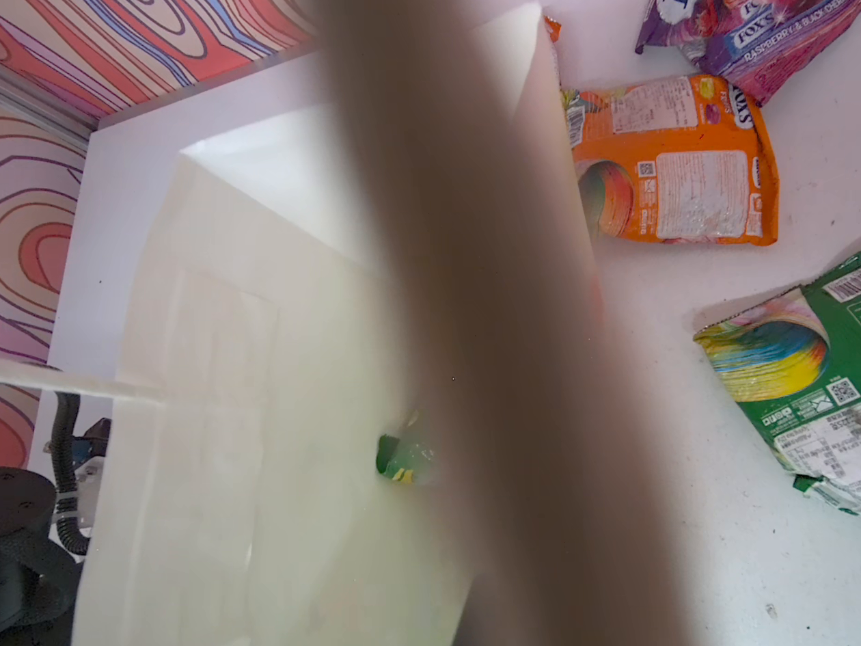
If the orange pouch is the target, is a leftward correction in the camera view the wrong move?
Yes
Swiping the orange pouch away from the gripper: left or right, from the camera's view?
Right
